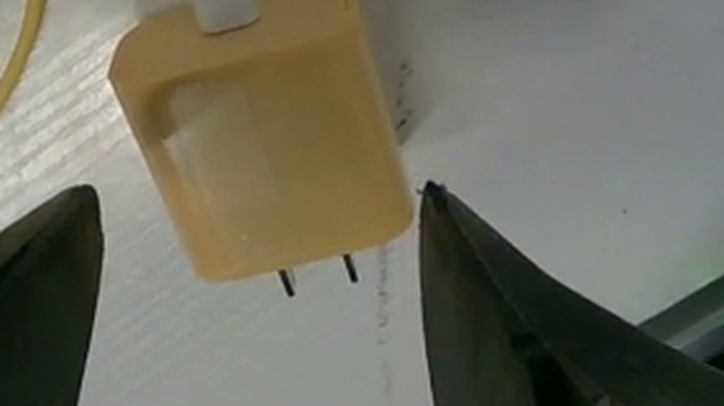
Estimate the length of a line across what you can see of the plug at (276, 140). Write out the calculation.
Real size ≈ 3.9 cm
Edge pixels: (152, 173), (386, 112)
Size in pixels = √((386 - 152)² + (173 - 112)²) = 242 px
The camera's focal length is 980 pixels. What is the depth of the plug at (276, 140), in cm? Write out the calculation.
Distance from the camera = focal length · real size / size in pixels = 980 · 3.9 / 242 = 15.8 cm
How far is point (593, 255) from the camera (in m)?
0.203
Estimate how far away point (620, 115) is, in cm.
18.8
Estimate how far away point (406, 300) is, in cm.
20.9
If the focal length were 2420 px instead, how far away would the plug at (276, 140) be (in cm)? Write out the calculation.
Distance from the camera = focal length · real size / size in pixels = 2420 · 3.9 / 242 = 39.0 cm
